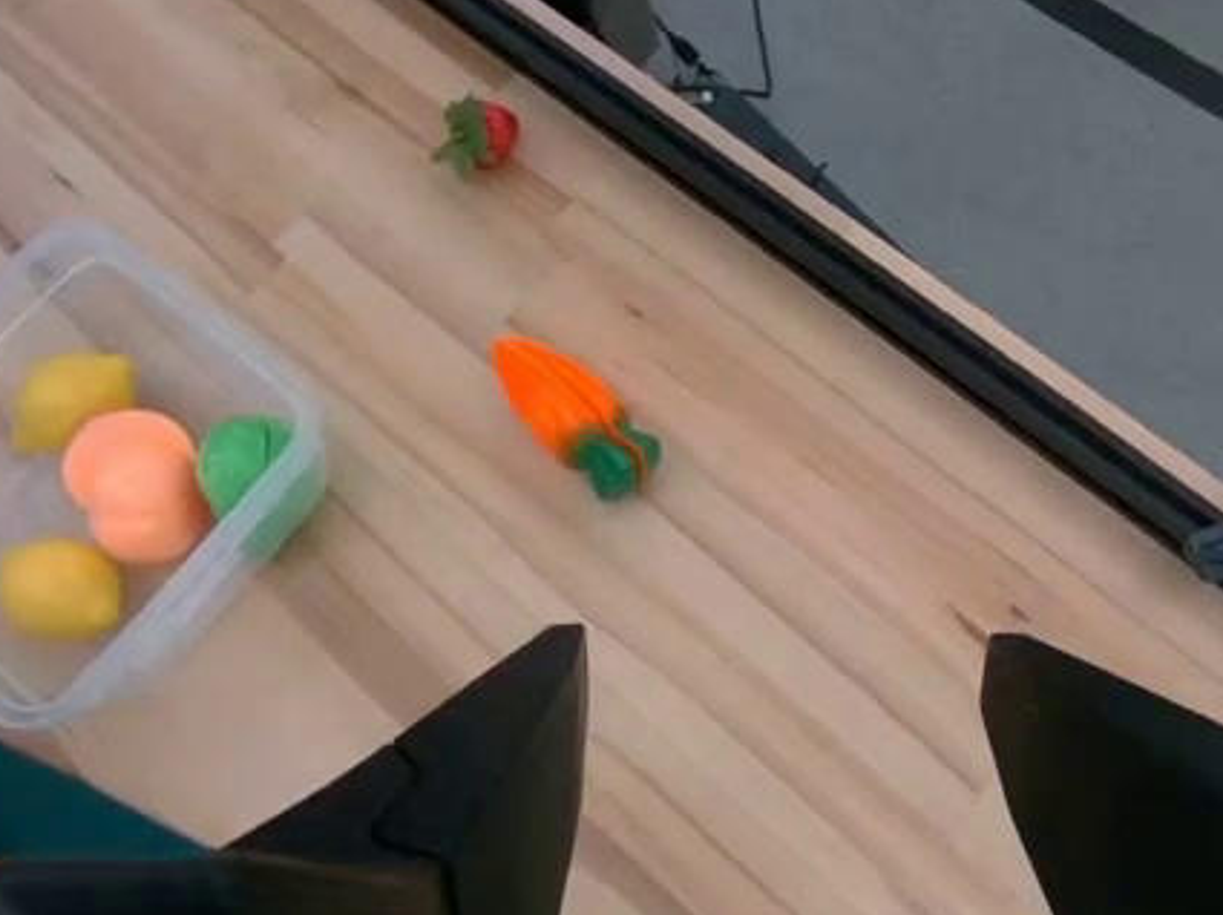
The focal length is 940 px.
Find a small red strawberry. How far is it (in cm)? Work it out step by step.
Position in the image: (484, 128)
Edge pixels: (468, 172), (486, 103)
Size in the image = sqrt((486 - 468)^2 + (172 - 103)^2) = 71 px
Physical size: about 3.4 cm
Depth = focal length * physical size / size in the image = 940 * 3.4 / 71 = 45.0 cm
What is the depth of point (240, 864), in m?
0.037
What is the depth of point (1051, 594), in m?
0.403
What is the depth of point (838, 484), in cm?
42.2
